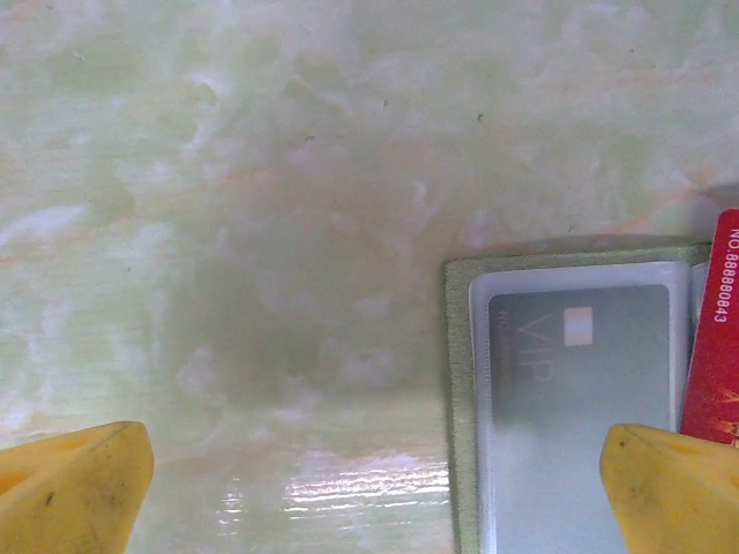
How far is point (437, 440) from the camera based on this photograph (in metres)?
0.14

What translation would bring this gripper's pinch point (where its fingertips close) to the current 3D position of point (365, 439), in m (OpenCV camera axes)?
(-0.002, 0.019, 0.042)

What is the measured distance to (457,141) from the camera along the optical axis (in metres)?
0.14

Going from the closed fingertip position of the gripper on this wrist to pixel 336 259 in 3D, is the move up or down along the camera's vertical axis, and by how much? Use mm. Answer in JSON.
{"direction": "up", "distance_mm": 35}

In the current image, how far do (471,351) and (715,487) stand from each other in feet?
0.25

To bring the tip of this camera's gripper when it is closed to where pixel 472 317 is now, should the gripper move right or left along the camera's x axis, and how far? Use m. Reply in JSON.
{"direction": "right", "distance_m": 0.030}

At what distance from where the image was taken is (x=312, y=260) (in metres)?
0.13

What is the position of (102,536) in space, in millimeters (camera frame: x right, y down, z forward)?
(-47, 46, 80)

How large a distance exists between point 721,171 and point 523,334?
0.08 meters

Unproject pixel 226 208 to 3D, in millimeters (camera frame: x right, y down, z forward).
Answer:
(-42, -20, 132)

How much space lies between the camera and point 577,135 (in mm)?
137

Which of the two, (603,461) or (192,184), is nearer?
(603,461)

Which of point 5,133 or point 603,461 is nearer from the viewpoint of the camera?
point 603,461

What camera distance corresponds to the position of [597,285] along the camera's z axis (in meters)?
0.14

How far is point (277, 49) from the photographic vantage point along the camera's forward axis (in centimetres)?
13.1

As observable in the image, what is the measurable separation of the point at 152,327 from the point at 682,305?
15.9 centimetres

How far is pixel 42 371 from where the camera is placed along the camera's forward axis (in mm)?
131

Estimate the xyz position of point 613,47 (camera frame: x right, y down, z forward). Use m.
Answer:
(0.074, -0.070, 0.137)

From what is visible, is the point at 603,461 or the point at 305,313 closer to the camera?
the point at 603,461

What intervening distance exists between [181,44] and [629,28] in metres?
0.13

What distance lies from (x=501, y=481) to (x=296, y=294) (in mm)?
86

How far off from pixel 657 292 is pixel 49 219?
0.18 meters

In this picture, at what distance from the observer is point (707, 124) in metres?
0.14

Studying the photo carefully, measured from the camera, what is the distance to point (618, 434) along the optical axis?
8.8 centimetres

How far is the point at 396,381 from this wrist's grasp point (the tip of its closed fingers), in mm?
42
